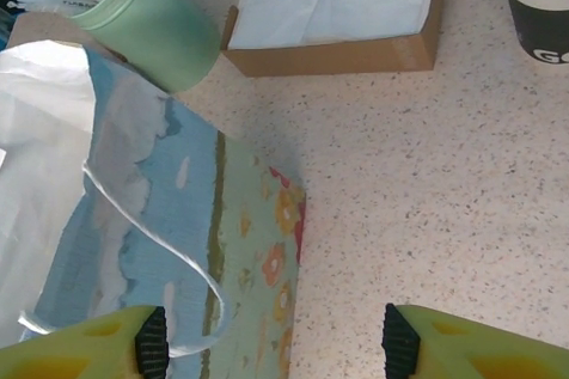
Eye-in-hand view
1. Is the horizontal gap from the bag at pixel (35, 200) to the right edge bigger than half the image width?
yes
2. For someone standing behind the camera and looking the same way, is the bag at pixel (35, 200) to their right or left?
left
3. Would the shallow cardboard box at pixel (404, 53) have to move rightward in the picture to reach its centre?
no
